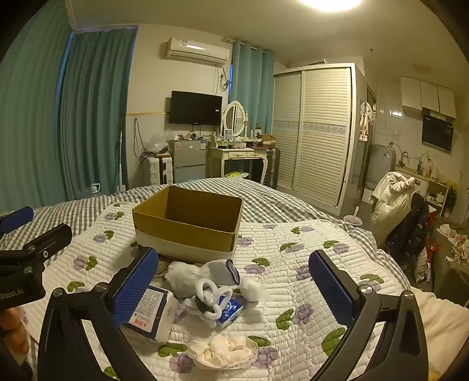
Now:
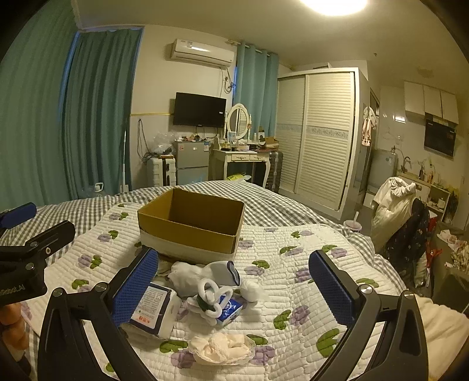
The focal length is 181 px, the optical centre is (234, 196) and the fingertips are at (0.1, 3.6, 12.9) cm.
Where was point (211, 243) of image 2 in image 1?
[209, 241]
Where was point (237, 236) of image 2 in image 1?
[236, 234]
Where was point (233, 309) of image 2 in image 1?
[233, 310]
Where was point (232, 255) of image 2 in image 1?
[231, 253]
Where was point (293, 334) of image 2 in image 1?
[297, 335]
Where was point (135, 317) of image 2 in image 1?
[131, 320]
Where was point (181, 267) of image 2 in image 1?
[178, 267]
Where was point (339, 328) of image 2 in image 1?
[344, 328]
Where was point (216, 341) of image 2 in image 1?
[216, 345]
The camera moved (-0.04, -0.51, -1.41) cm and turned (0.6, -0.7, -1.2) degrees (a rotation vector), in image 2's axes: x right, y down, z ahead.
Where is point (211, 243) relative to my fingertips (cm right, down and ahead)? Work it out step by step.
Match in image 1: (209, 241)
Lens distortion: small
Corrected for the turn = (209, 241) rotated by (-0.6, 0.7, 1.2) degrees = (210, 242)
Shift in x = 210 - 211 = -1 px, too small to triangulate
Depth by eye: about 34.1 cm
Right of the camera: about -4.4 cm
Down from the camera: about 9.0 cm
From the fingertips = (right, down, depth) - fingertips = (-4.4, 9.0, 34.1) - (0.1, 3.6, 12.9) = (-4.5, 5.4, 21.2) cm
Is that point where the fingertips would close? no
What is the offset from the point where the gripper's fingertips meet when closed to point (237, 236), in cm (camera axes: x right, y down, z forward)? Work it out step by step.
Match in image 1: (236, 234)
Lens distortion: small
Corrected for the turn = (236, 234) rotated by (-0.6, 0.7, 1.2) degrees = (237, 236)
Shift in x = 237 - 237 = 0 px, too small to triangulate
Depth by eye: about 37.3 cm
Right of the camera: about 0.8 cm
Down from the camera: about 8.4 cm
From the fingertips = (right, down, depth) - fingertips = (0.8, 8.4, 37.3) - (0.1, 3.6, 12.9) = (0.7, 4.8, 24.4) cm
Is that point where the fingertips would close? no
